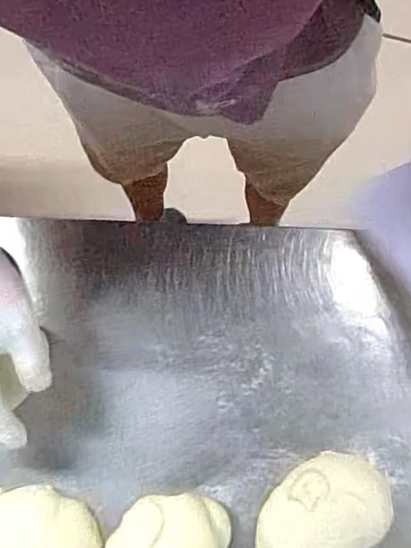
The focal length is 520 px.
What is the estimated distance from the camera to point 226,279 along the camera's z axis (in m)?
0.556

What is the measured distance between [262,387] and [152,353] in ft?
0.385

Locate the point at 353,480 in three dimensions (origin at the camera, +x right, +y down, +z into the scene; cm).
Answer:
(14.2, 19.5, 49.2)

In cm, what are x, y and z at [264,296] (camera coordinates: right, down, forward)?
(6.5, 2.4, 55.2)

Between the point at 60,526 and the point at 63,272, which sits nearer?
the point at 60,526

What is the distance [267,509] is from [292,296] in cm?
20.7

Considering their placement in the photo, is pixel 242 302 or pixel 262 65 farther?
pixel 242 302

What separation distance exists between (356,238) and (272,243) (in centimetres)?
9.2

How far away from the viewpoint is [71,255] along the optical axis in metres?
0.570

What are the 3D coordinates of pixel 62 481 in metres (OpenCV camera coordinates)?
(-0.135, 0.198, 0.515)

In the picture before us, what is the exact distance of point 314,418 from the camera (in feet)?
1.712

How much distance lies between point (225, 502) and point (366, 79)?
50.2 cm

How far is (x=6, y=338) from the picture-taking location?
0.418 meters

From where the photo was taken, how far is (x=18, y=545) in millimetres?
495

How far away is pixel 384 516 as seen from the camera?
0.484 m

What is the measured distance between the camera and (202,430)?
521 millimetres

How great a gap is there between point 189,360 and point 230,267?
10.7 cm

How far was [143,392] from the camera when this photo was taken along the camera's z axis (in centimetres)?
53.1

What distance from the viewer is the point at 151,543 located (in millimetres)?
461

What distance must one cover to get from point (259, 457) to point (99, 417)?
163 mm
